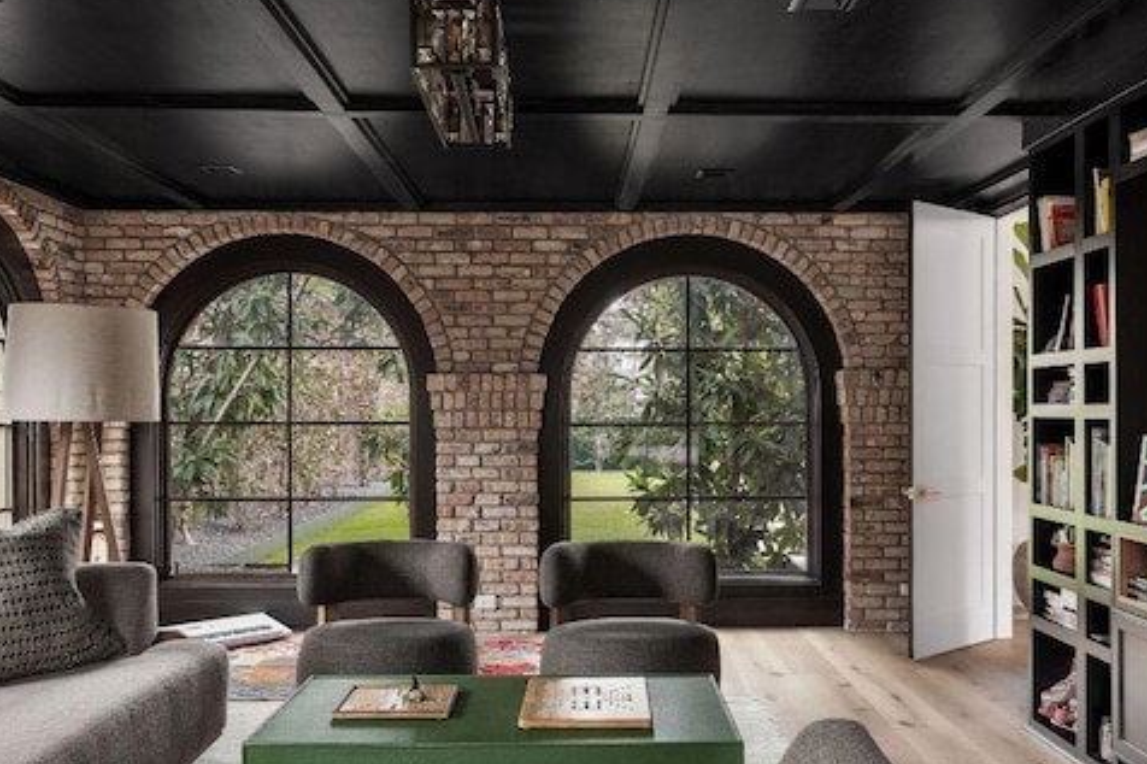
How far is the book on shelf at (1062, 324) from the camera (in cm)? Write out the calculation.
Edges: (1070, 294), (1048, 351)
Real span ~ 25.5 cm
Span in the image = sqrt((1070 - 1048)**2 + (351 - 294)**2) = 61 px
Focal length ~ 1100 px
Depth = focal length * real span / span in the image = 1100 * 25.5 / 61 = 459.8 cm
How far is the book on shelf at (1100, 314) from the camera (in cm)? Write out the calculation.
Edges: (1099, 282), (1102, 346)
Real span ~ 24.5 cm
Span in the image = sqrt((1102 - 1099)**2 + (346 - 282)**2) = 64 px
Depth = focal length * real span / span in the image = 1100 * 24.5 / 64 = 421.1 cm
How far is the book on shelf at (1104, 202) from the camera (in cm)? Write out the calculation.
Edges: (1103, 169), (1103, 234)
Real span ~ 24.5 cm
Span in the image = 234 - 169 = 65 px
Depth = focal length * real span / span in the image = 1100 * 24.5 / 65 = 414.6 cm
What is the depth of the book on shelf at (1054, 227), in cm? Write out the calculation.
Edges: (1056, 195), (1056, 249)
Real span ~ 22.3 cm
Span in the image = 249 - 195 = 54 px
Depth = focal length * real span / span in the image = 1100 * 22.3 / 54 = 454.3 cm
